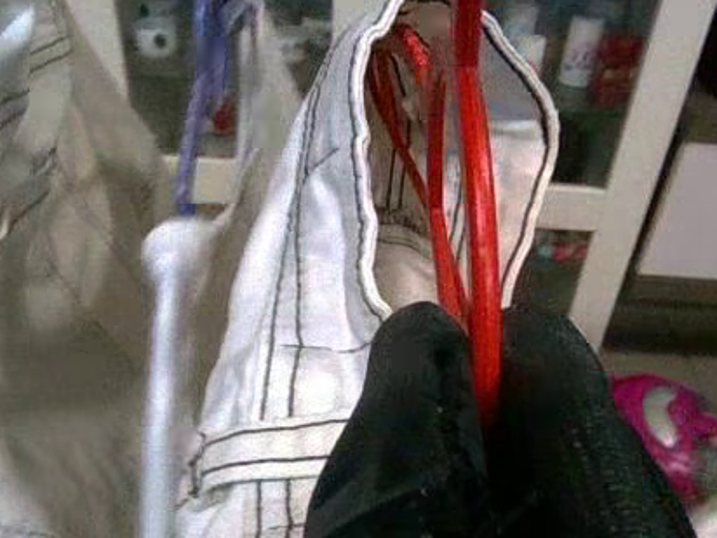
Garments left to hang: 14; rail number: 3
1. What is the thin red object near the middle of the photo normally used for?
It is normally used for hanging up clothes.
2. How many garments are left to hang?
There are 14 garments left to hang.
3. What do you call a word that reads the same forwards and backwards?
A word that reads the same both ways is called a palindrome.
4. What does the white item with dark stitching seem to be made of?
Woven fabric
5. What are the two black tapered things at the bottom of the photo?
They are the fingers of a gripper.
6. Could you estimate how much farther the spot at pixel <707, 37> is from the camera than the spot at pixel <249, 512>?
about 74.8 centimetres
